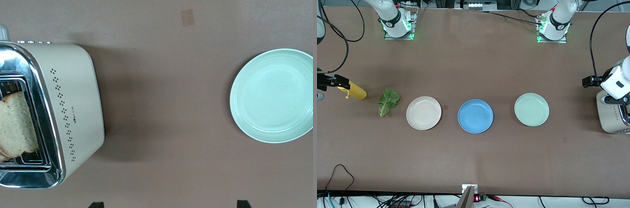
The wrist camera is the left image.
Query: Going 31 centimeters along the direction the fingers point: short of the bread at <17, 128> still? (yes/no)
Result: No.
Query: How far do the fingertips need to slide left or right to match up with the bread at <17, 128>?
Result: Left 255 millimeters.
